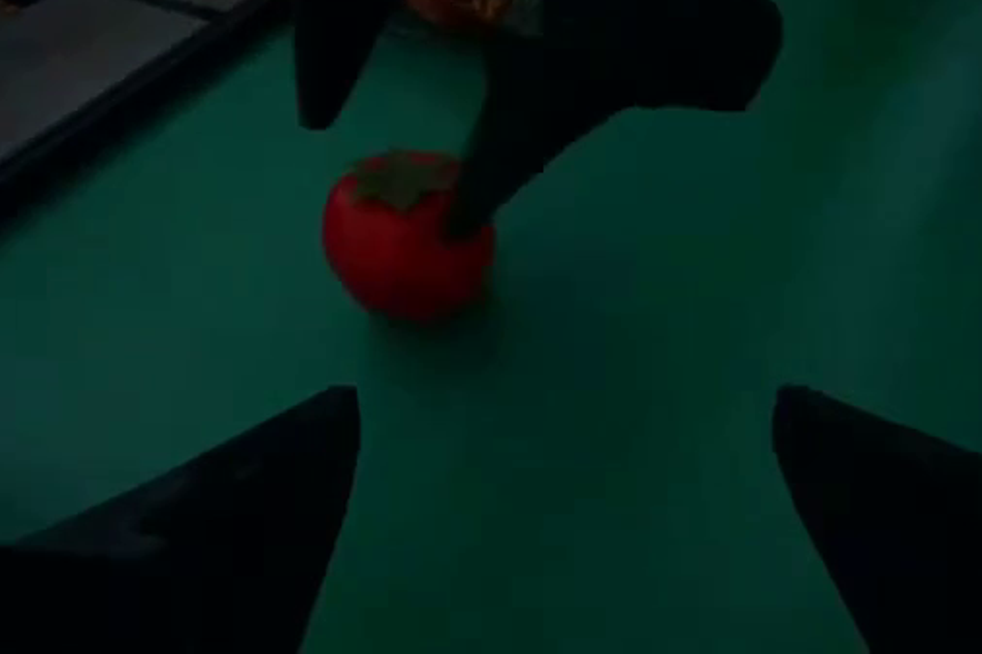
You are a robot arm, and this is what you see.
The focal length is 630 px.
the round red tomato at pixel [410, 274] horizontal side vs hand: left
forward fingertip travel left to the round red tomato at pixel [410, 274]: 11.9 cm
